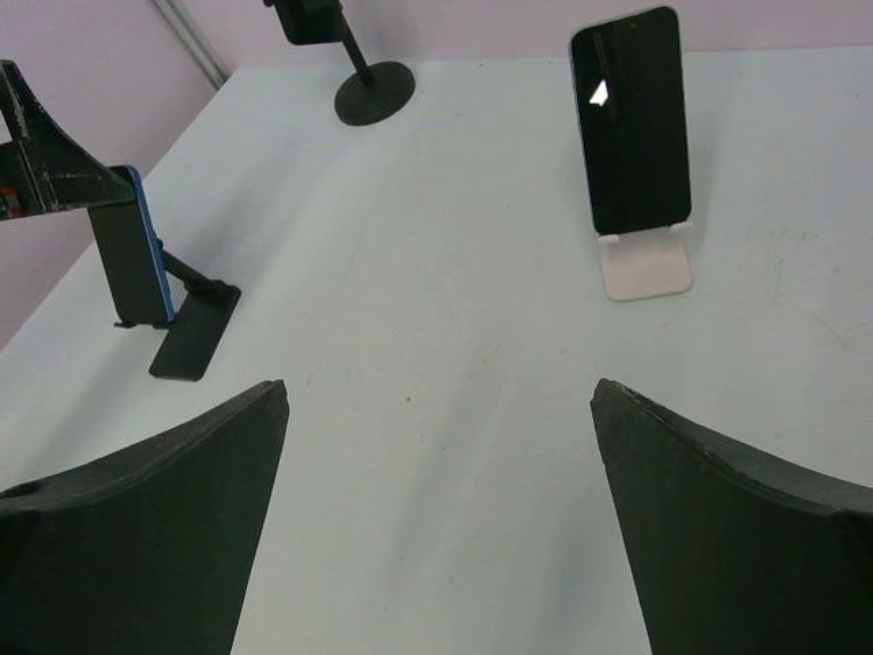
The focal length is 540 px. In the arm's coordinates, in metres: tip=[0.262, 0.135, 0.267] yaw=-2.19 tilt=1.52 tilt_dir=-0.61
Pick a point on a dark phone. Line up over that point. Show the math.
Dark phone: pixel (625, 57)
Where the gripper would land: (565, 571)
Gap right in the image ≈ 0.102 m
Gap up in the image ≈ 0.278 m
Image right, in the arm's axes = (cos(yaw), sin(yaw)) = (cos(-2.19), sin(-2.19)) = (-0.580, -0.814)
Image up, in the arm's axes = (-sin(yaw), cos(yaw)) = (0.814, -0.580)
Move = gap right · image right + gap up · image up = 0.102 · (-0.580, -0.814) + 0.278 · (0.814, -0.580) = (0.167, -0.244) m
Target = tip + move = (0.262, 0.135) + (0.167, -0.244) = (0.429, -0.109) m
Distance to move = √(0.167² + (-0.244)²) = 0.296 m
Lined up before moving (within 0.02 m)? 0.296 ≥ 0.02, so no
